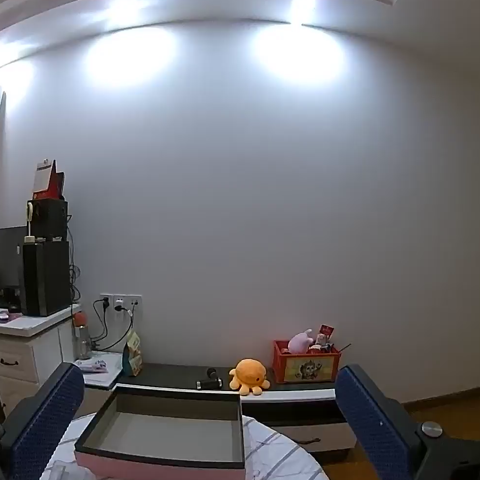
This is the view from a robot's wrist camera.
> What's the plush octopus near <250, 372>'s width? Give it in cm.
15.5 cm.
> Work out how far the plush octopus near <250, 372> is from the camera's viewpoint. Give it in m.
1.326 m.
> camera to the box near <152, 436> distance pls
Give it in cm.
52.9 cm.
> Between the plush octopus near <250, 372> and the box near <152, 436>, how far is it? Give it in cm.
86.0 cm.
